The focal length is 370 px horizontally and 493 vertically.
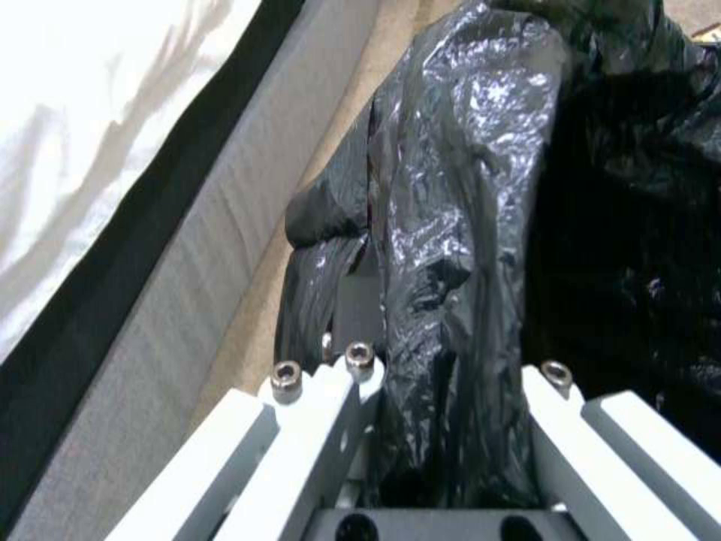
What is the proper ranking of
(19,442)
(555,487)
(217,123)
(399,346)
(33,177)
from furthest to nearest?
(217,123) > (19,442) > (33,177) > (399,346) > (555,487)

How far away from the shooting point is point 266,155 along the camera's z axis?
0.630 metres

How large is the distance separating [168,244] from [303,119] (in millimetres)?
369

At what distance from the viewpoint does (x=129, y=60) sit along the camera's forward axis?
1.042 feet

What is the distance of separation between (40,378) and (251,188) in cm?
34.9

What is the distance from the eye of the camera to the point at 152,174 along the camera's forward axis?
1.336 ft

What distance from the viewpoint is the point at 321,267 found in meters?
0.165

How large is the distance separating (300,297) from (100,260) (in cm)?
29.3

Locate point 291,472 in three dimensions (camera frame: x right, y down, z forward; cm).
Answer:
(-1.4, 3.0, 7.3)

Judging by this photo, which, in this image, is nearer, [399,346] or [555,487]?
[555,487]

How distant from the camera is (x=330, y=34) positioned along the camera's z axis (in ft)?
2.646

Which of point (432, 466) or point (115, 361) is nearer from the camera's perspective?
point (432, 466)

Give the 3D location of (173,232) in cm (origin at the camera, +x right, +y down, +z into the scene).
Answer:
(-23.2, -3.3, 45.6)

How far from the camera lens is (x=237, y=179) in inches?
22.22

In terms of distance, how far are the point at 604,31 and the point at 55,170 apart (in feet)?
1.135

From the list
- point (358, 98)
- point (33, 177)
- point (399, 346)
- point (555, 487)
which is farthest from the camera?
point (358, 98)

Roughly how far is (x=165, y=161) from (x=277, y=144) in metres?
0.254

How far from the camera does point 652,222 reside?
17.2cm

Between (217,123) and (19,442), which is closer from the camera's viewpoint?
(19,442)

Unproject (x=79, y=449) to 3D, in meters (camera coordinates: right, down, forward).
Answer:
(-0.271, 0.132, 0.352)

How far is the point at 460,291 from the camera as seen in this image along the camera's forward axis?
10.1 cm

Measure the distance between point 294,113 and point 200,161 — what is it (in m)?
0.255

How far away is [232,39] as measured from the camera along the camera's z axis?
1.528 feet
